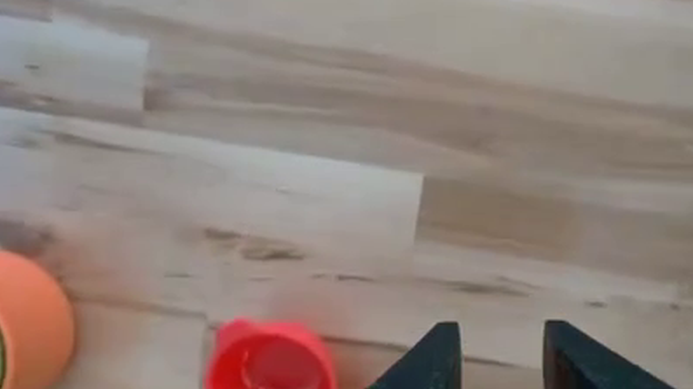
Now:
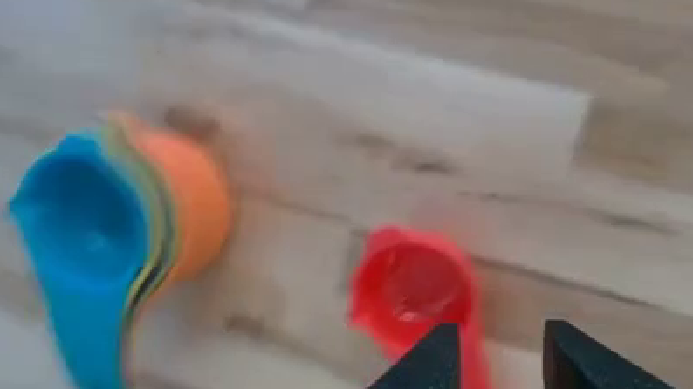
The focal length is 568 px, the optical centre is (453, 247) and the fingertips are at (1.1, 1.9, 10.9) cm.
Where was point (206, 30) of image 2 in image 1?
[35, 141]
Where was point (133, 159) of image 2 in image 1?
out of view
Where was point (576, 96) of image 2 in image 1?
[411, 176]
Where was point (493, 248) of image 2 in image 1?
[350, 327]
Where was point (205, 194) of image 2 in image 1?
[40, 308]
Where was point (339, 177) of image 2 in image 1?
[188, 274]
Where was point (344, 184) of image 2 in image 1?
[194, 280]
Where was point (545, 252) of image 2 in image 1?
[400, 325]
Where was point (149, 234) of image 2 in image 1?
out of view
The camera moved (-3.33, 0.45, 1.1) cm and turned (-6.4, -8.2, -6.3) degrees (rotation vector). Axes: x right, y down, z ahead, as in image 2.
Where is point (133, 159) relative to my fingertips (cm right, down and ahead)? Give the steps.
Same point in image 1: out of view, so can't triangulate
Depth by eye: about 25.0 cm
Right of the camera: about -14.3 cm
Down from the camera: about -3.9 cm
Offset = (right, down, depth) - fingertips = (-14.3, -3.9, 25.0) - (1.1, 1.9, 10.9) = (-15.4, -5.8, 14.1) cm
Would closing now pinch that exact spot? no
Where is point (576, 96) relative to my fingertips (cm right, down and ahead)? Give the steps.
Same point in image 1: (411, 176)
Lens distortion: small
With the camera's turn undone = (411, 176) rotated by (6.4, 8.2, 6.3) degrees = (504, 111)
Shift in x = 504 - 576 = -72 px
Pixels from centre = 504 - 453 = 51 px
Depth = (focal length * move right - pixels from centre * move ahead) / shift = (568 * (-3.33) - 51 * 1.1) / (-72) = (-1891.44 - 56.1) / (-72) = -1947.54 / (-72) = 27.0 cm
Right of the camera = (x - centre x) * depth / focal length = (576 - 453) * 27.0 / 568 = 5.8 cm
Down from the camera = (y - centre y) * depth / focal length = (96 - 247) * 27.0 / 568 = -7.2 cm
Offset = (right, down, depth) - fingertips = (5.8, -7.2, 27.0) - (1.1, 1.9, 10.9) = (4.7, -9.1, 16.1) cm
Would closing now pinch that exact spot? no
